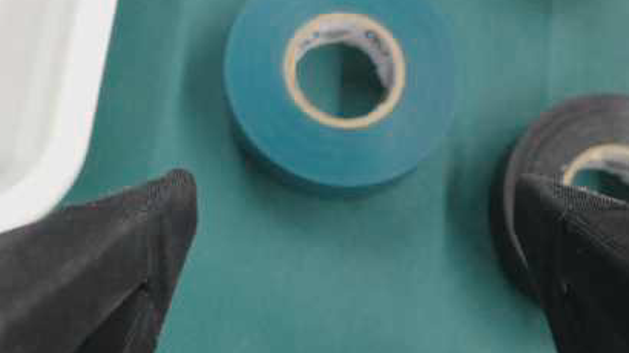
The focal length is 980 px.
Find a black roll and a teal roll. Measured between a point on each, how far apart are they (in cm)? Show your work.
Black roll: at (612, 123), depth ≈ 29.8 cm
Teal roll: at (260, 83), depth ≈ 28.9 cm
Offset across the image ≈ 10.8 cm
Depth offset = 29.8 - 28.9 = 0.9 cm
Total distance = √(offset across the image² + depth offset²) = √(10.8² + 0.9²) = 10.8 cm
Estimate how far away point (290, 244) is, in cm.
29.4
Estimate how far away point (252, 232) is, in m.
0.29
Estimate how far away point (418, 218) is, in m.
0.30
